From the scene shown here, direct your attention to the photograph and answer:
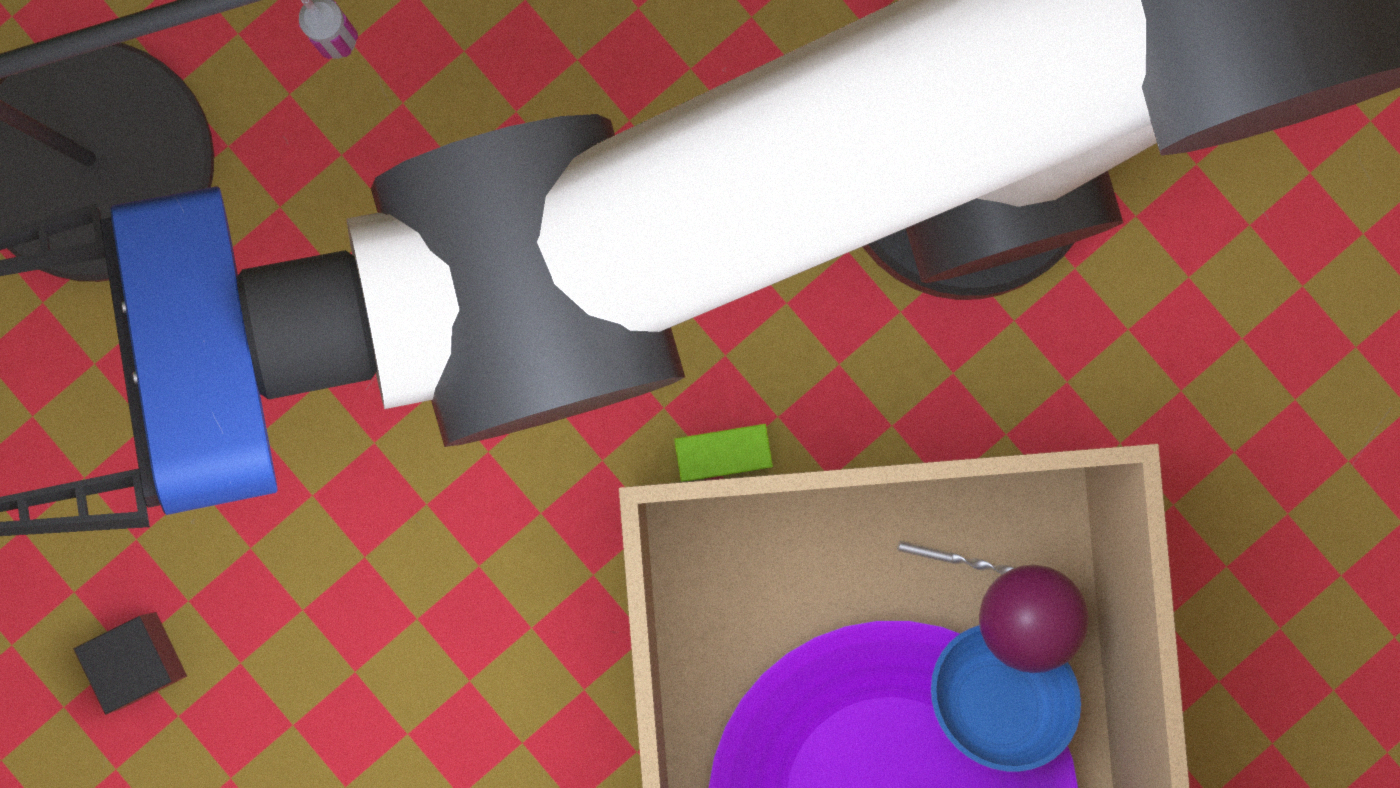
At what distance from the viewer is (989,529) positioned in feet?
4.154

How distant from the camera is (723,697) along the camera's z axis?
1.262 m

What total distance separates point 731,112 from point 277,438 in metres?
0.474

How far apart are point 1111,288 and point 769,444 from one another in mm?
209

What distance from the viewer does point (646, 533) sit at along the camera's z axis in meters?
1.230

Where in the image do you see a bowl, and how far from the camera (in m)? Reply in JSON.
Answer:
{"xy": [1002, 706], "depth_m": 1.228}

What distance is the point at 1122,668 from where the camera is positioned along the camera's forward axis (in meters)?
1.200

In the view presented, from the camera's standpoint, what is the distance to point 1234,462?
127.1 centimetres

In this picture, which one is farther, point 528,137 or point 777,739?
point 777,739

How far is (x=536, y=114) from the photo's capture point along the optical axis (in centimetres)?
128.0

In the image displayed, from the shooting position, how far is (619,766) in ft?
4.145

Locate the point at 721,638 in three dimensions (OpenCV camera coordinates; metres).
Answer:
(0.012, 0.135, 1.263)

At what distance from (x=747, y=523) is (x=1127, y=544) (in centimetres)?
21.9

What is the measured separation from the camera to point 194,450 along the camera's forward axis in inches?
36.04

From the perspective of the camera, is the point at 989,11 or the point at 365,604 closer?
the point at 989,11

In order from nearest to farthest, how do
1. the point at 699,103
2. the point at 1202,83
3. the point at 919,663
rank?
1. the point at 1202,83
2. the point at 699,103
3. the point at 919,663

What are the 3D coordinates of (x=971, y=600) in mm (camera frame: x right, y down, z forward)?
(150, 114, 1264)

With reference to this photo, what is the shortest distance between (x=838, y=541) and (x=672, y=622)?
4.01 inches

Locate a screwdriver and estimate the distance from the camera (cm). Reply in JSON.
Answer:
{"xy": [327, 28], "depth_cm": 106.8}
